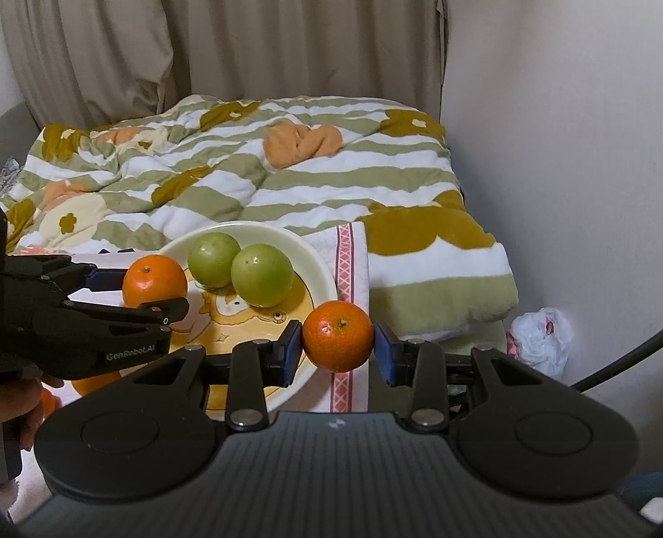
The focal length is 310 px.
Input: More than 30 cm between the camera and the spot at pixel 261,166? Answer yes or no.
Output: Yes.
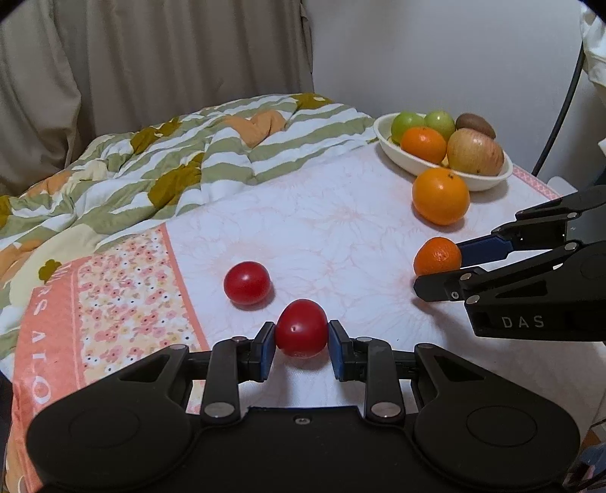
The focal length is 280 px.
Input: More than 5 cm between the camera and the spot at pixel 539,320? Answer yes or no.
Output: Yes.
